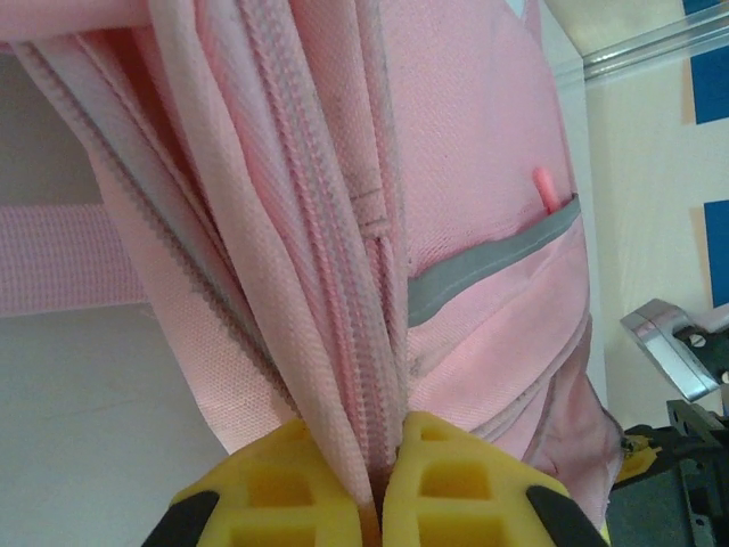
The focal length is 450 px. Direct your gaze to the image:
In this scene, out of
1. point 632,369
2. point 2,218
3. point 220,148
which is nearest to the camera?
point 220,148

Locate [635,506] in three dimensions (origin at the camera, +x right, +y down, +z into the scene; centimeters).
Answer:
(12.1, 10.5, 19.9)

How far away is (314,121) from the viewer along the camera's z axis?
0.218 feet

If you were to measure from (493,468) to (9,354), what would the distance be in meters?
0.130

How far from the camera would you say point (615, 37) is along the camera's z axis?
2.109 ft

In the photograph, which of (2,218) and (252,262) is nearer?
(252,262)

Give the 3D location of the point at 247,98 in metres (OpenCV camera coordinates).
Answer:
(-0.016, -0.024, 0.061)

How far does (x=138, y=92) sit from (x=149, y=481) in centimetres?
12.9

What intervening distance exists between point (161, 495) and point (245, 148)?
0.138 meters

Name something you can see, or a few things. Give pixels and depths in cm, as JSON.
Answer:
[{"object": "zipper strip", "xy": [342, 286], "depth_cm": 7.0}]

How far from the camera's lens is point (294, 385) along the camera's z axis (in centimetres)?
6.7

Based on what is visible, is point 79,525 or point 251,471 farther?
point 79,525

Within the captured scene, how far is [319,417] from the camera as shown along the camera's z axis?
66 millimetres

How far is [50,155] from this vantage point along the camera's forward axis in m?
0.134

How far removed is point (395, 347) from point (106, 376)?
10.9 centimetres

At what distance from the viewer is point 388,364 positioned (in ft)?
0.243

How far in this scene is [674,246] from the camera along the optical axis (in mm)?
616

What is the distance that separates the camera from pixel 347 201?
71 mm
